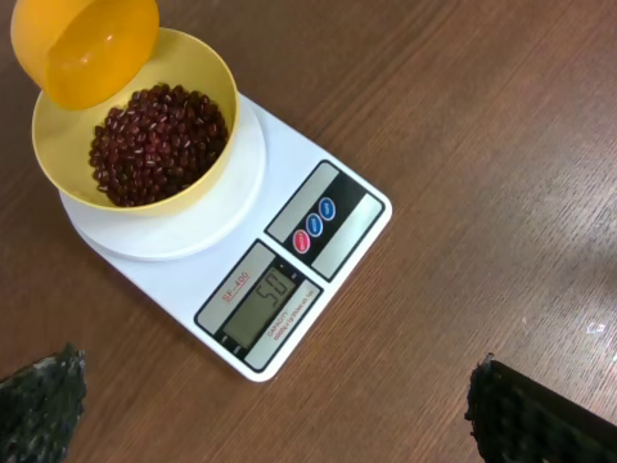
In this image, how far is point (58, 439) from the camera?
0.270 feet

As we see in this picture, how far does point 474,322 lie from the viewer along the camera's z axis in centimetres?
28.8

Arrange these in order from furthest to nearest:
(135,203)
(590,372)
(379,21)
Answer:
(379,21) → (590,372) → (135,203)

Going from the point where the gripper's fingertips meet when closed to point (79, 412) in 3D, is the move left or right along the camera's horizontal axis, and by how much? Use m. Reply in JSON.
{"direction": "left", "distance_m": 0.046}

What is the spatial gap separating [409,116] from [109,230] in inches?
9.29

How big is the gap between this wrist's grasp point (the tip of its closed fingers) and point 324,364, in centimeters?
19.1

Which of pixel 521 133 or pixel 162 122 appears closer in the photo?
pixel 162 122

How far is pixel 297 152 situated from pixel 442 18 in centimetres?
18.5

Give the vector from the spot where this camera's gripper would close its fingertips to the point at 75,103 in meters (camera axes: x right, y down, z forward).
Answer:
(-0.107, -0.096, 0.101)

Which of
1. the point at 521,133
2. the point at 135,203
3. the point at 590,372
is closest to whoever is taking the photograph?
the point at 135,203

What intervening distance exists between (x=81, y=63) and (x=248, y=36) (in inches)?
7.91

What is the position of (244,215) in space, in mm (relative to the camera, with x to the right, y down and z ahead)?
(-42, -11, 274)

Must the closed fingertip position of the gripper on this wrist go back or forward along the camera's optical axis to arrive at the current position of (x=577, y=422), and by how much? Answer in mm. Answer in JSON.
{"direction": "back", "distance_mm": 26}

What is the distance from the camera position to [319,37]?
352 millimetres

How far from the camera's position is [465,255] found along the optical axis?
0.988 feet

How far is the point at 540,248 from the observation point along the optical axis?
304mm

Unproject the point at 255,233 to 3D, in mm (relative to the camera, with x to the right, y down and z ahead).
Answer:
(-36, 1, 278)

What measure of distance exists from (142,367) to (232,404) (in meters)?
0.066

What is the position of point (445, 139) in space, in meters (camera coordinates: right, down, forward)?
(0.105, -0.071, 0.327)

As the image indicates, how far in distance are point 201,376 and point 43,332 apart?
11.7 cm

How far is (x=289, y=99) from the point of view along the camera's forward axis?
1.097ft

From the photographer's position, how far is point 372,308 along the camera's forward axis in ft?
0.947

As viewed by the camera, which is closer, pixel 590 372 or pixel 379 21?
pixel 590 372

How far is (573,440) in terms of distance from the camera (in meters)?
0.069

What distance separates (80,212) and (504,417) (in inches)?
10.45

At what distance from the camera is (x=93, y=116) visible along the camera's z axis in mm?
269
